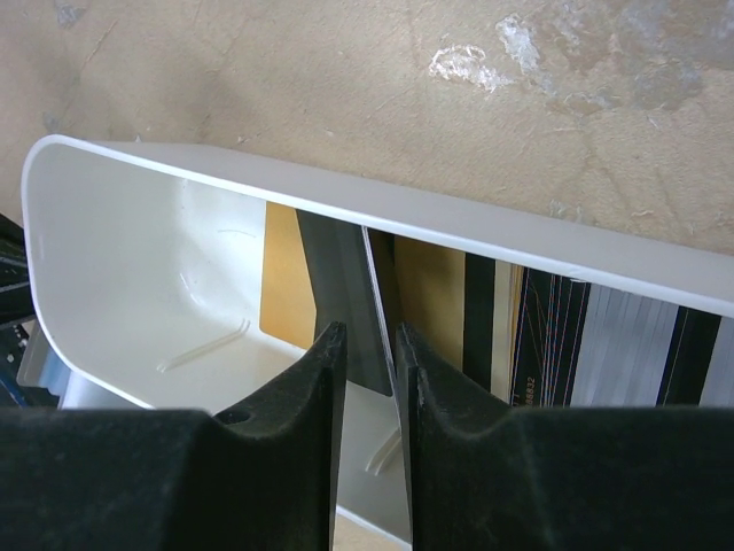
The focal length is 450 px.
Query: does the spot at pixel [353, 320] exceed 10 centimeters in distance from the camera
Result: yes
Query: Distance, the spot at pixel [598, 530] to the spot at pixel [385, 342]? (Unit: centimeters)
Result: About 15.7 centimeters, straight-line.
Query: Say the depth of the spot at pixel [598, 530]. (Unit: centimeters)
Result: Depth: 2.9 centimeters.
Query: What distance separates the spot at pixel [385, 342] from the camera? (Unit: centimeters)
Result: Roughly 18.6 centimeters from the viewpoint.
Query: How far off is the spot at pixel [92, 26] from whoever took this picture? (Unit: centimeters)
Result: It's about 25.7 centimeters away.
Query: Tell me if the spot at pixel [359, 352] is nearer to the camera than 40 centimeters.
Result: yes
